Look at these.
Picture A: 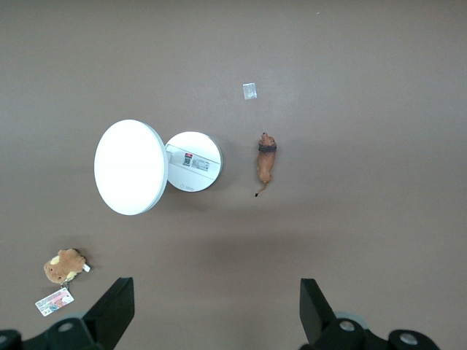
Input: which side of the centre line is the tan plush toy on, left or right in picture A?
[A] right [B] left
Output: B
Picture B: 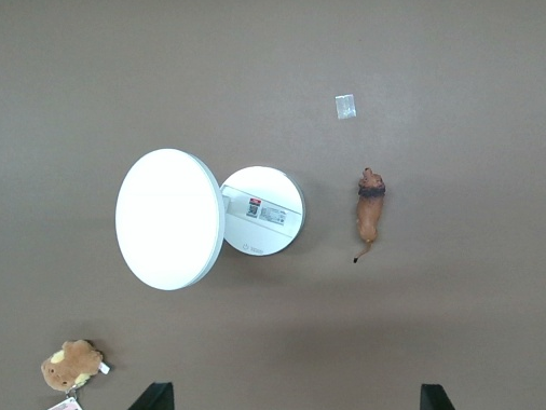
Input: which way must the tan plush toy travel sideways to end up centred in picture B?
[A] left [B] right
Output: B
